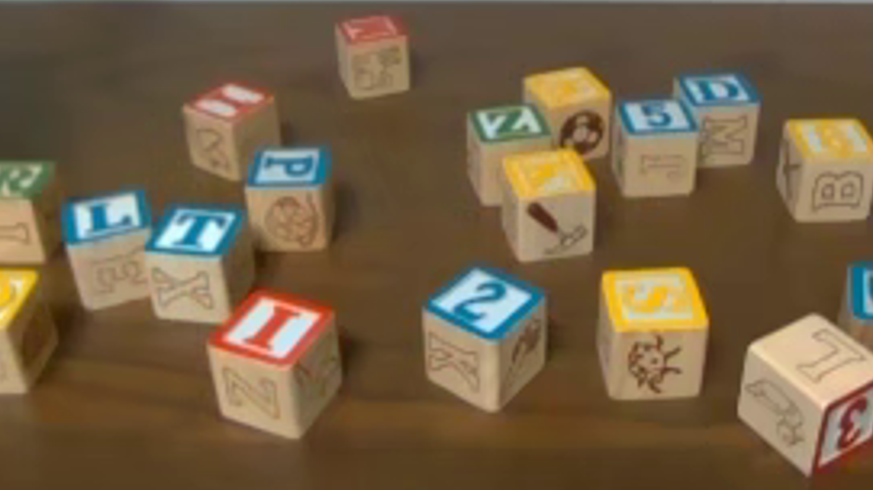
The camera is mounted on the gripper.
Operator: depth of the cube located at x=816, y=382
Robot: Close to 296 millimetres.
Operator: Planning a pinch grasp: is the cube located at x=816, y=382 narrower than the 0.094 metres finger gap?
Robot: yes
